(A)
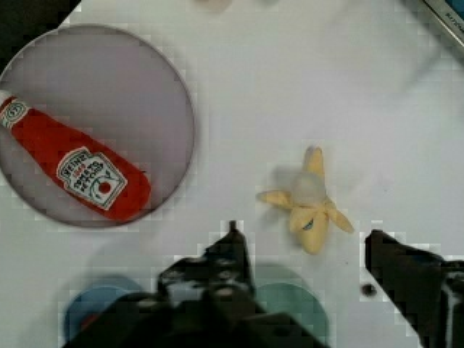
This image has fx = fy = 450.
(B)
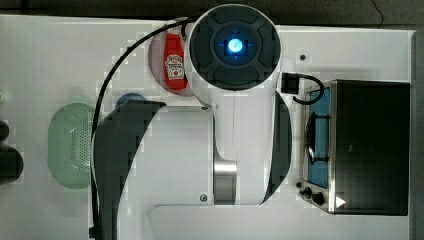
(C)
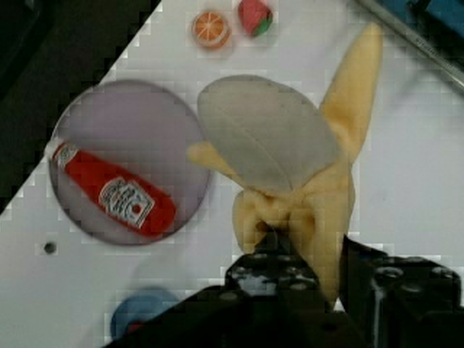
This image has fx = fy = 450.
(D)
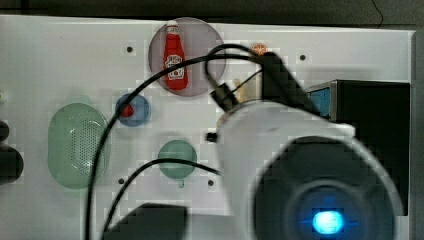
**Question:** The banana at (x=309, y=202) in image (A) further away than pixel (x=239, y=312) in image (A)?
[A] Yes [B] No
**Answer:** [A] Yes

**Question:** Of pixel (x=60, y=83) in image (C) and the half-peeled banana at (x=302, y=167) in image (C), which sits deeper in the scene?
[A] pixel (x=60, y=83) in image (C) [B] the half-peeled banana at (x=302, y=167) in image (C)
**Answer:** [A] pixel (x=60, y=83) in image (C)

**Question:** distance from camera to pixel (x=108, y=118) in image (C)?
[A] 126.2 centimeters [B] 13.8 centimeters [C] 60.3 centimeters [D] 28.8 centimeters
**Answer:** [C] 60.3 centimeters

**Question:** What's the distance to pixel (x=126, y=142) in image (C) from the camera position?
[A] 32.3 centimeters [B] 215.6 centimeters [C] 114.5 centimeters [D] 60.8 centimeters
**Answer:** [D] 60.8 centimeters

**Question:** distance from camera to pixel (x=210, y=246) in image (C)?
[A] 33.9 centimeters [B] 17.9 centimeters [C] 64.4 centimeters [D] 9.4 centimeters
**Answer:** [C] 64.4 centimeters

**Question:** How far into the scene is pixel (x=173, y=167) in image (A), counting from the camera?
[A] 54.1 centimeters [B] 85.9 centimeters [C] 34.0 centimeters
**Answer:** [A] 54.1 centimeters

